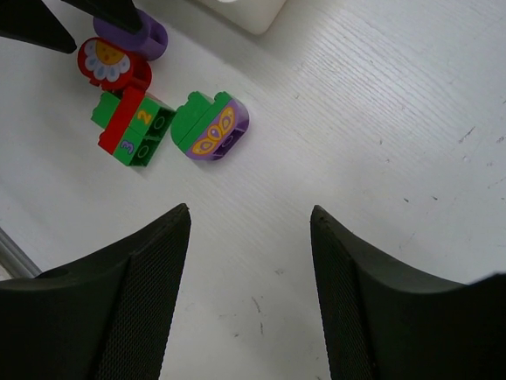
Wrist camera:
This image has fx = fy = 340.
If air were blown at the purple lego located at column 149, row 43 from the outside inward toward the photo's middle, which way would the purple lego located at column 149, row 43 be pushed, right or left? right
Which has less clearance from the photo's bottom edge, the purple lego located at column 149, row 43 or the green brick located at column 135, row 148? the green brick
